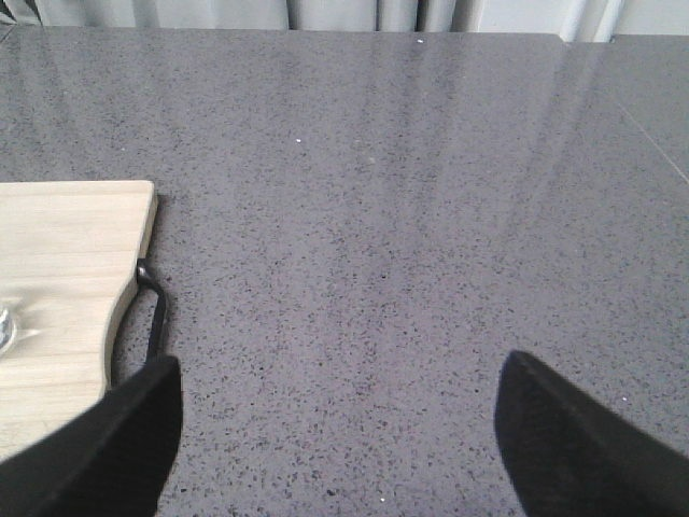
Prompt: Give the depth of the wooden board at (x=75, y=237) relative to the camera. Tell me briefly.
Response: Estimated at 35.6 cm.

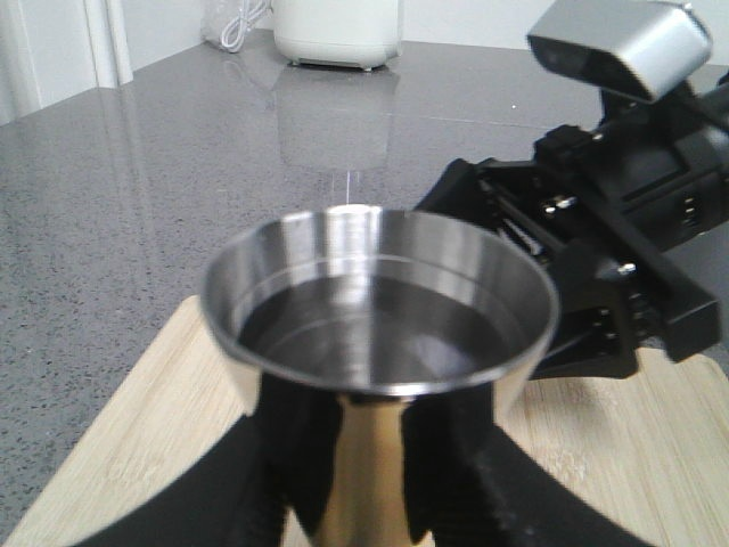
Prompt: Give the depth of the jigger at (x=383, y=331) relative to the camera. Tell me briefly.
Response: Estimated at 9.8 cm.

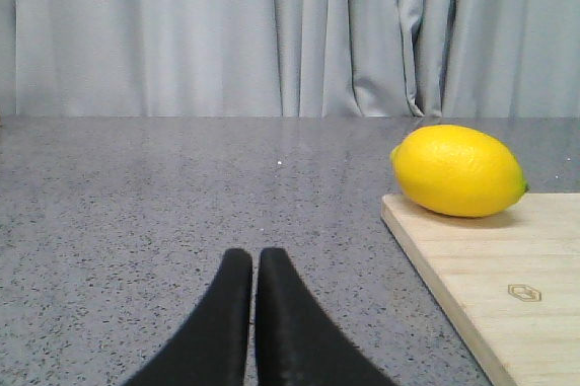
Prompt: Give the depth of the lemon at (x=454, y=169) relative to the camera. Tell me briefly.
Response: Estimated at 33.6 cm.

